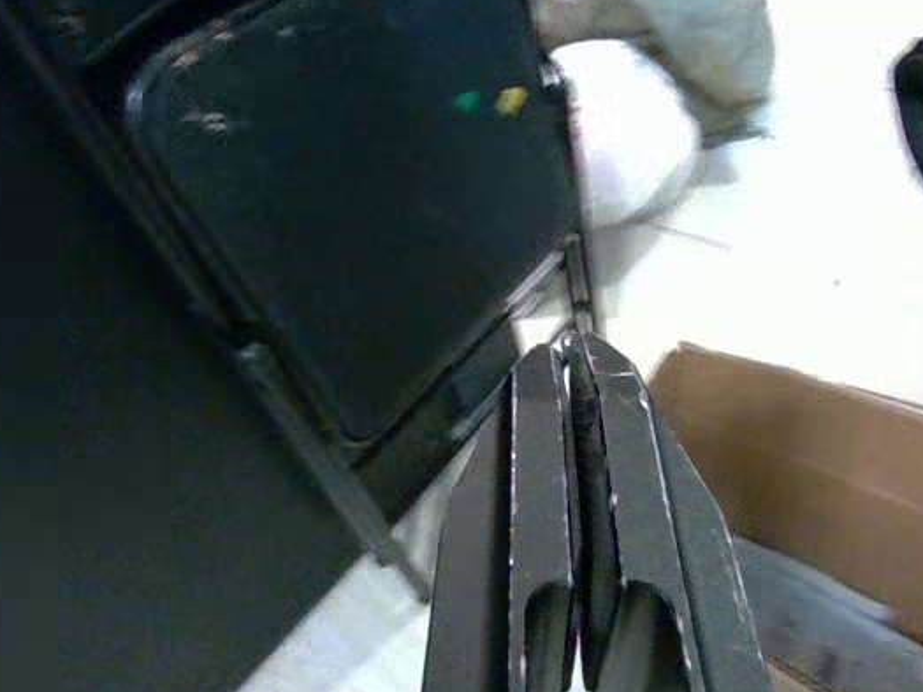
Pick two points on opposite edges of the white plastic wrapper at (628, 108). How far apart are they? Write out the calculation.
Real size ≈ 28.6 cm
Edges: (614, 40), (651, 210)
Size in pixels = sqrt((651 - 614)^2 + (210 - 40)^2) = 174 px
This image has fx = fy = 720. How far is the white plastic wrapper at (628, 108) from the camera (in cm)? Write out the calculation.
Depth = focal length * real size / size in pixels = 720 * 28.6 / 174 = 118.3 cm
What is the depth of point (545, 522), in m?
0.07
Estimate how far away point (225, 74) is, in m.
0.48
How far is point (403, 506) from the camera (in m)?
0.92
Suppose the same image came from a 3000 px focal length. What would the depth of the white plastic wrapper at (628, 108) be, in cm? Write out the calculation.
Depth = focal length * real size / size in pixels = 3000 * 28.6 / 174 = 493.1 cm
